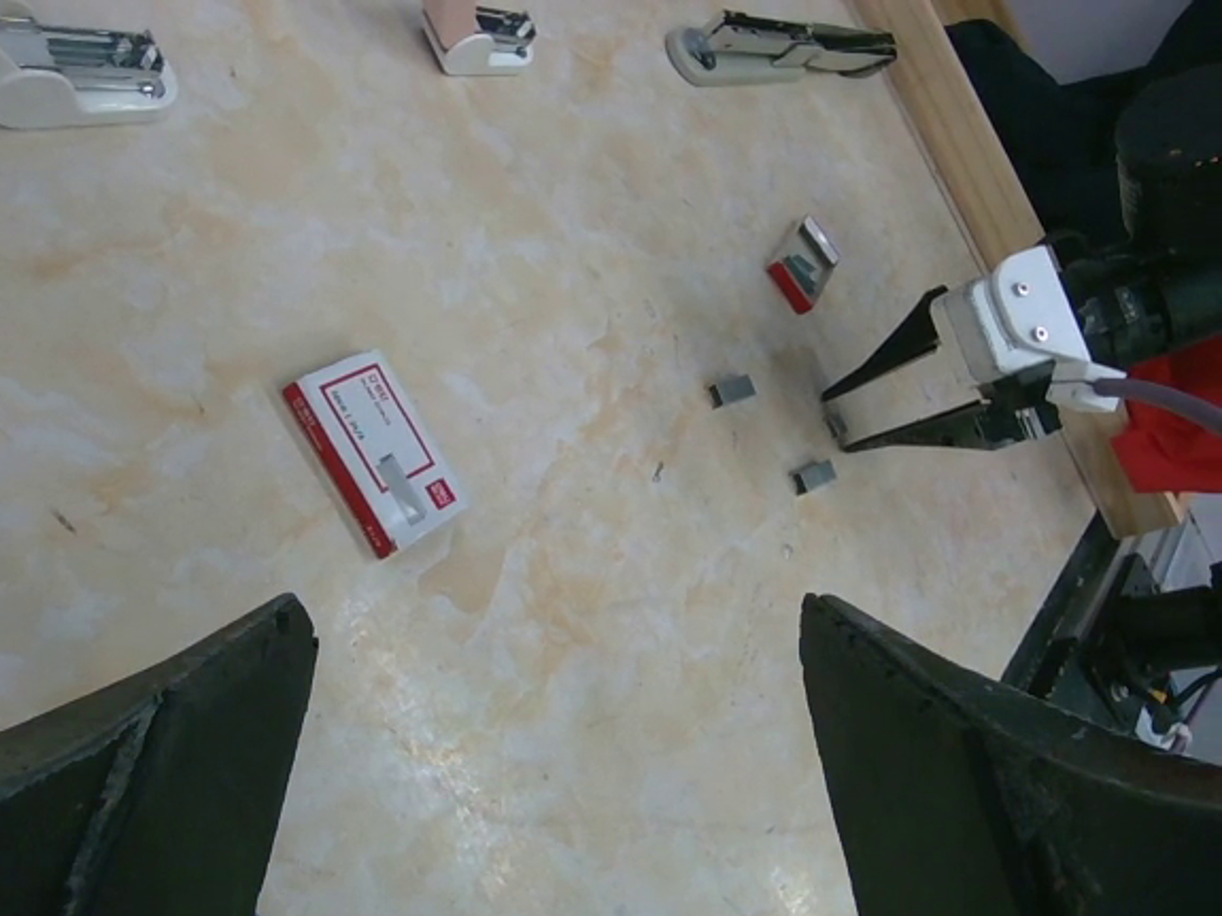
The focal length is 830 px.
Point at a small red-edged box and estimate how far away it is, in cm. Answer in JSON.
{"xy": [355, 413], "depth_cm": 29.3}
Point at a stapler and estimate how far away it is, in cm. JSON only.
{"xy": [39, 75], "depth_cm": 24.7}
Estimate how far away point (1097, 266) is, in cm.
38.6
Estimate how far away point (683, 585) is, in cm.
38.8
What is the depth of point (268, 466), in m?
0.28
